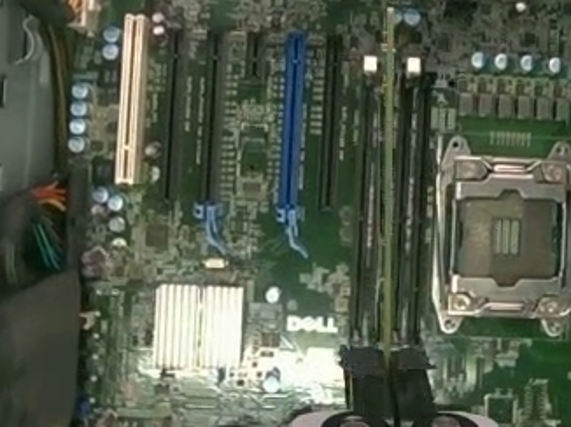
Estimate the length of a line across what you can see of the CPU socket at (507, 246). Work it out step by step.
Actual span ≈ 8.4 cm
Opposite edges: (507, 158), (507, 317)
Span in pixels = 317 - 158 = 159 px
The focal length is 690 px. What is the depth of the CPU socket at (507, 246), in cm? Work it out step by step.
Depth = focal length · actual span / span in pixels = 690 · 8.4 / 159 = 36.5 cm
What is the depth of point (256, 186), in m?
0.362
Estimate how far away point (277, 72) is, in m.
0.365
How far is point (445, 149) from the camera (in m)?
0.366
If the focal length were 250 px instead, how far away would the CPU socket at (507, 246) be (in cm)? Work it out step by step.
Depth = focal length · actual span / span in pixels = 250 · 8.4 / 159 = 13.2 cm
